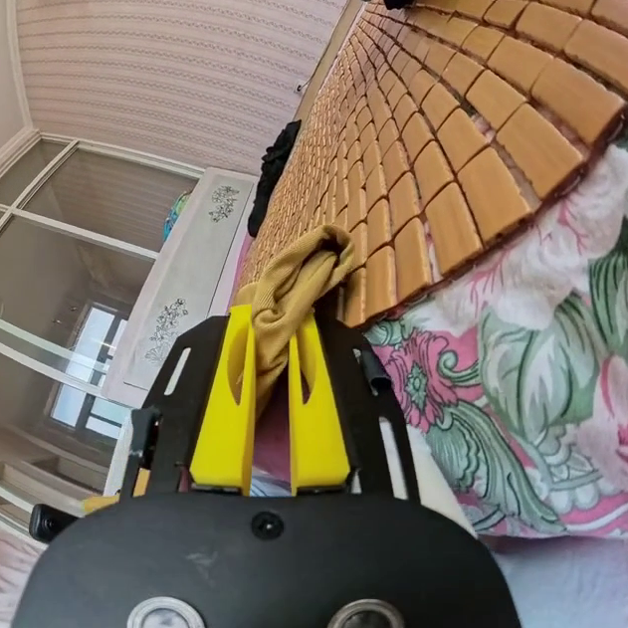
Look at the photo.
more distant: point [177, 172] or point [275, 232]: point [177, 172]
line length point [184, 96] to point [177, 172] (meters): 0.70
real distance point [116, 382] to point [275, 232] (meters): 1.27
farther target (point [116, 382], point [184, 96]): point [184, 96]
